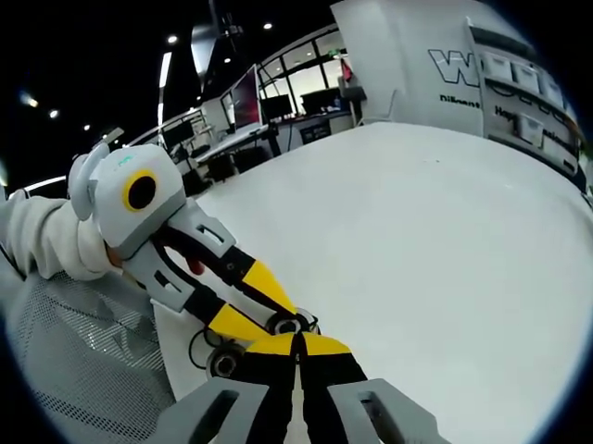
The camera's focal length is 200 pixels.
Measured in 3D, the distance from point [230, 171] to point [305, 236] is 103.9 in.
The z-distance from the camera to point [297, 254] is 8.8 in.
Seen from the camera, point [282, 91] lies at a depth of 116.9 in.
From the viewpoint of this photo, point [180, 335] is 6.5 in away.
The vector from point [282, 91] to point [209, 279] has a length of 155.1 in.
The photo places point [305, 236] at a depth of 9.7 in.
